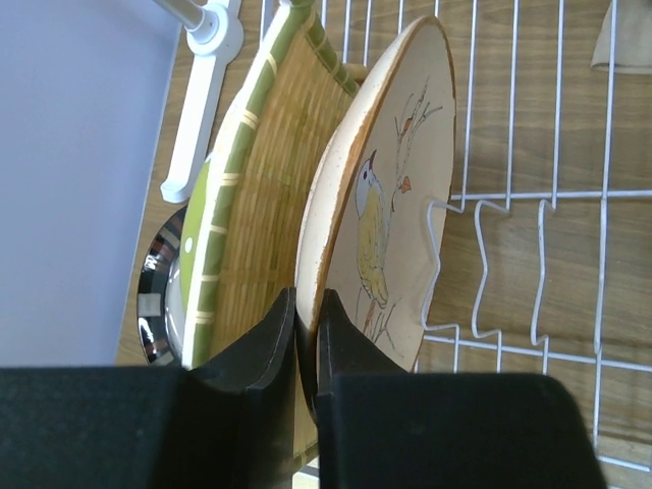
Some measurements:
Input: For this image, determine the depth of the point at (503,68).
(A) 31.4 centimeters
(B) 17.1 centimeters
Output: (A)
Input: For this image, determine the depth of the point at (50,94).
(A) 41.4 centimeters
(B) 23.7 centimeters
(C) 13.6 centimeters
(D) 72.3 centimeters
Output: (A)
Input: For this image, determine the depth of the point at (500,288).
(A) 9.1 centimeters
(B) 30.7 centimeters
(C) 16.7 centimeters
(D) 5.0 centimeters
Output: (B)
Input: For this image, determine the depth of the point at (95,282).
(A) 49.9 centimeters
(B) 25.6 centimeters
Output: (A)
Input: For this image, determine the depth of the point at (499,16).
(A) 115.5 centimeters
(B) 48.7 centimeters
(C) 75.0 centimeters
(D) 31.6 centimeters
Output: (D)
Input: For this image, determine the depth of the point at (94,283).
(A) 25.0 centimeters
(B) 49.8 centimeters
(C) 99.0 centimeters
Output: (B)
